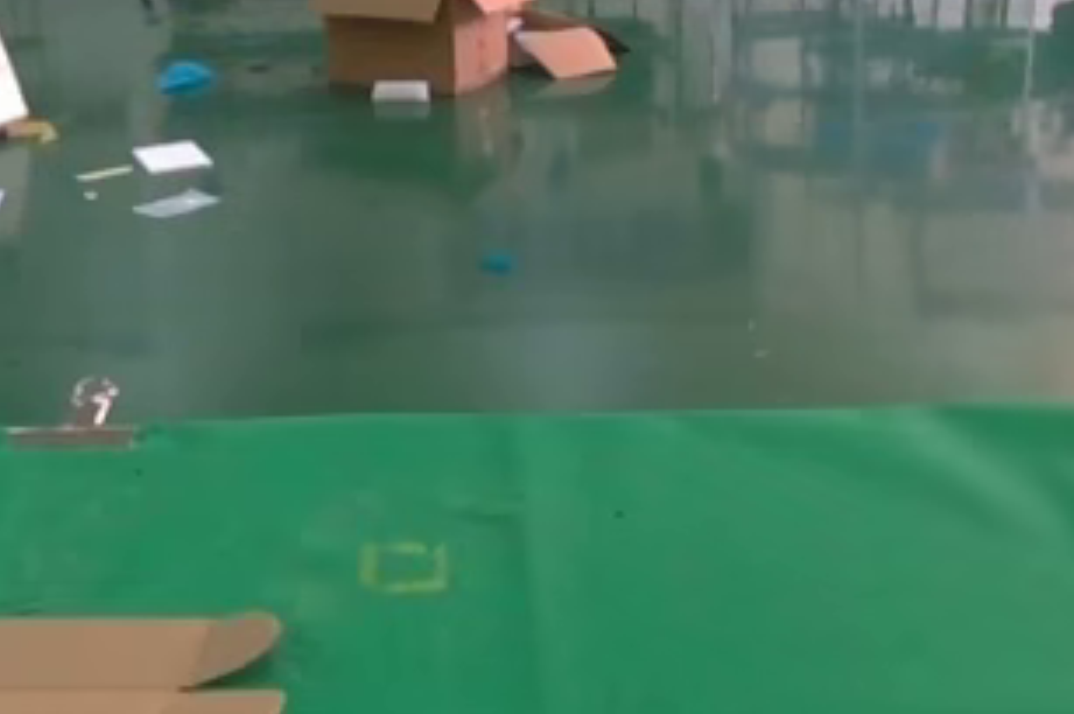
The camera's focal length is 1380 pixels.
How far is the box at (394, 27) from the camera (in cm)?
442.5
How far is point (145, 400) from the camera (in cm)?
261.2
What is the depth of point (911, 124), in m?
4.345
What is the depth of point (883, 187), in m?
3.762
